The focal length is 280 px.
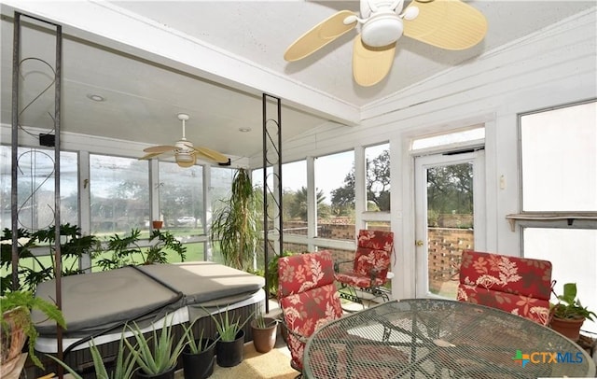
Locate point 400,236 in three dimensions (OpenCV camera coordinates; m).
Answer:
(1.33, 0.61, 3.70)

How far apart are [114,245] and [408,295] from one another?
4.26 meters

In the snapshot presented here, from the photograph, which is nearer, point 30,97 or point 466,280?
point 466,280

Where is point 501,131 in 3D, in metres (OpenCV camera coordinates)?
(2.06, -0.59, 2.88)

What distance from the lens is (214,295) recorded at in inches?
106

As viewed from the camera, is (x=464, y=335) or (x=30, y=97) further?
(x=30, y=97)

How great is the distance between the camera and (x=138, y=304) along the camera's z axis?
2.34m

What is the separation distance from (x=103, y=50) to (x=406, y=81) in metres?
3.25

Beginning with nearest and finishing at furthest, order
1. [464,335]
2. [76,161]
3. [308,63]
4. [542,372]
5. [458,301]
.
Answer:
[542,372], [464,335], [458,301], [308,63], [76,161]

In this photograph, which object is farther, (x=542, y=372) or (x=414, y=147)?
(x=414, y=147)

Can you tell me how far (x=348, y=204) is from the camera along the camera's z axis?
4.53 m

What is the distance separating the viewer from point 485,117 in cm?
299

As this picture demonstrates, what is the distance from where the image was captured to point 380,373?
1.15 m

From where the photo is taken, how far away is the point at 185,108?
382 cm

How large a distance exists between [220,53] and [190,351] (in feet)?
8.52

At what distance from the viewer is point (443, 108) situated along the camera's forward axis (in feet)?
10.9

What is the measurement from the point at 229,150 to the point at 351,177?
108 inches

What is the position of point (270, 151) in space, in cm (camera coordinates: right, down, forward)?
(-57, -78, 586)

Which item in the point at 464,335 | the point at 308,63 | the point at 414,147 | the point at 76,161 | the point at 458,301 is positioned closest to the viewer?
the point at 464,335

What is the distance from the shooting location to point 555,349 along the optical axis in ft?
4.20

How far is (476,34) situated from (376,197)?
2.82 metres

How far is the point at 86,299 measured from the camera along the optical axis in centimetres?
254

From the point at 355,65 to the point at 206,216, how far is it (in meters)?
4.82
